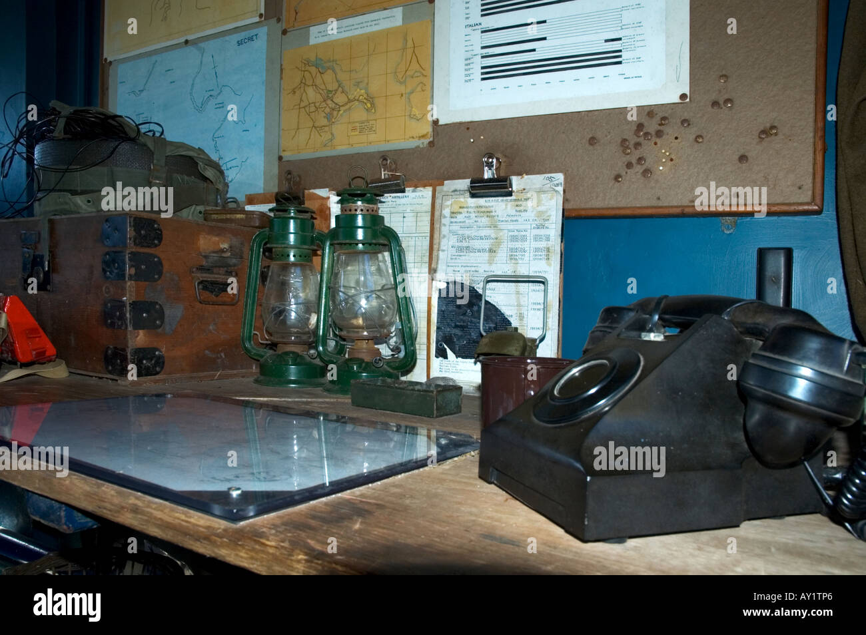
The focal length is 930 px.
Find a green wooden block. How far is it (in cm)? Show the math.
Pixel: (407, 396)
Edges: (352, 391), (461, 401)
Span in the image = √((461 - 352)² + (401 - 391)²) = 109 px
True span ≈ 13.3 cm
Distance from the camera = focal length × true span / span in the image = 930 × 13.3 / 109 = 113.5 cm
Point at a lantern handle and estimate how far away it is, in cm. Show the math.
Pixel: (402, 305)
Edges: (392, 228), (409, 370)
Span in the image = √((409 - 392)² + (370 - 228)²) = 143 px
True span ≈ 19.7 cm
Distance from the camera = focal length × true span / span in the image = 930 × 19.7 / 143 = 128.1 cm
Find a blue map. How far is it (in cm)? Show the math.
Pixel: (205, 101)
Edges: (146, 56), (262, 143)
Span in the image = √((262 - 146)² + (143 - 56)²) = 145 px
True span ≈ 26.3 cm
Distance from the camera = focal length × true span / span in the image = 930 × 26.3 / 145 = 168.7 cm
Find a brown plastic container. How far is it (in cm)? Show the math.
Pixel: (513, 381)
Edges: (481, 401), (572, 359)
Span in the image = √((572 - 481)² + (401 - 359)²) = 100 px
True span ≈ 10.5 cm
Distance from the camera = focal length × true span / span in the image = 930 × 10.5 / 100 = 97.7 cm
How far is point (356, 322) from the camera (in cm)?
129.9
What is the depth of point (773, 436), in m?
0.75
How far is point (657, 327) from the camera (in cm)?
86.5
